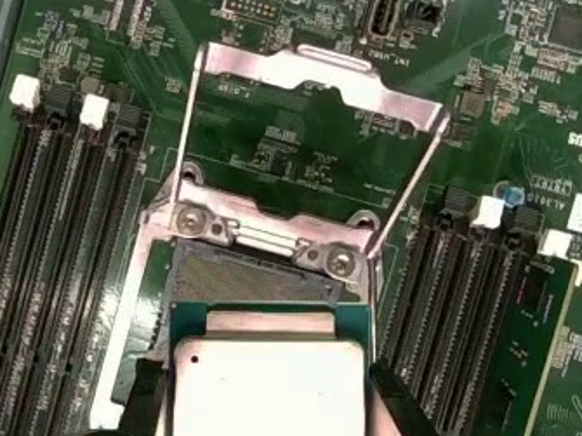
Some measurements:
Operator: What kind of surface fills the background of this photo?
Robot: It is a green circuit board covered in small electronic parts.
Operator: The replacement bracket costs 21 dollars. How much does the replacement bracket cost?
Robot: The replacement bracket costs 21 dollars.
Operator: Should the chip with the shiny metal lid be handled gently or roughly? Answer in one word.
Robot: Gently
Operator: Checking: how far is the socket at pixel (266, 277) from point (329, 79)? I need it in centimetres. Digits only.
Robot: 7.3
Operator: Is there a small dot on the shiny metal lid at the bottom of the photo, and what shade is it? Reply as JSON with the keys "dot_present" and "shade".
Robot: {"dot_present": true, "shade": "dark"}
Operator: Give me the depth of the socket at pixel (266, 277). I need it in centimetres. Digits only.
Robot: 21.2
